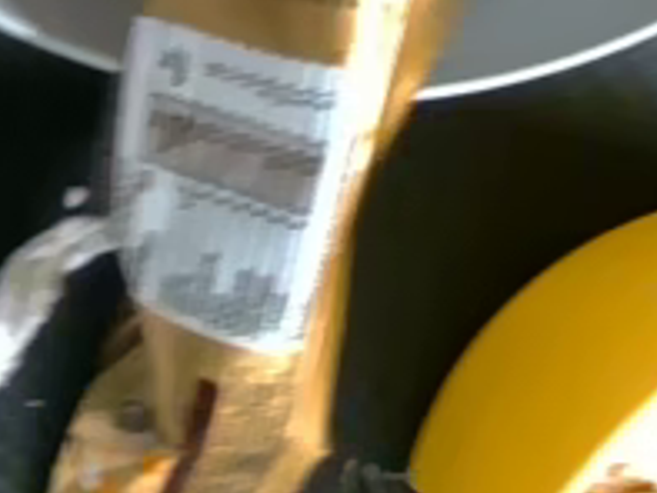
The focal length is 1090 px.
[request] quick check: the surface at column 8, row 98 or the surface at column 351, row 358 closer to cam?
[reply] Depth-wise, of the surface at column 8, row 98 and the surface at column 351, row 358, the nearer is the surface at column 8, row 98.
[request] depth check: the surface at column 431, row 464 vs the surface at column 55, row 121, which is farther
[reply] Between the surface at column 431, row 464 and the surface at column 55, row 121, the more distant from the lens is the surface at column 431, row 464.
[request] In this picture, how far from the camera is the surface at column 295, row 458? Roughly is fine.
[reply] The camera sees the surface at column 295, row 458 at a depth of 5 in.
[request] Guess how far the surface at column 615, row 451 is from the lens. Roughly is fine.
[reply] By my estimate, the surface at column 615, row 451 is 5 in from the camera.
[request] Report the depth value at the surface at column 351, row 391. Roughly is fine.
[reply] Seen from the camera, the surface at column 351, row 391 lies at a depth of 7 in.
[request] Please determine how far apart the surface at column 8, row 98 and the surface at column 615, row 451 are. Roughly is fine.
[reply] The vector from the surface at column 8, row 98 to the surface at column 615, row 451 has a length of 3 in.
